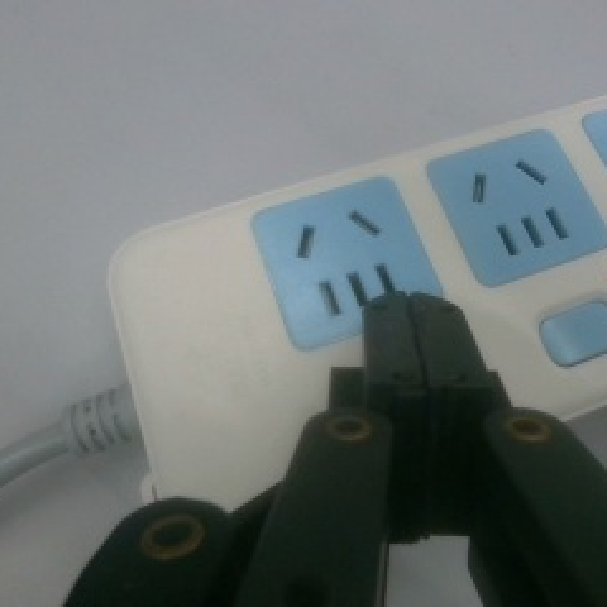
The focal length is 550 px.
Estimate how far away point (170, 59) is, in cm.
17.6
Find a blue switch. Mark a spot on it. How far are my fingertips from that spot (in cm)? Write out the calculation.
Where the fingertips would meet: at (401, 335), depth ≈ 11.2 cm
Blue switch: at (580, 332), depth ≈ 11.7 cm
Forward = object depth − fingertip depth = 11.7 − 11.2 = 0.5 cm
Right of the fingertips ≈ 3.9 cm
Down from the fingertips ≈ 0.0 cm
Straight-line distance = √(forward² + right² + down²) = √(0.5² + 3.9² + 0.0²) = 3.9 cm
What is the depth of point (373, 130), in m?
0.170
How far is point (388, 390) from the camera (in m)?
0.077
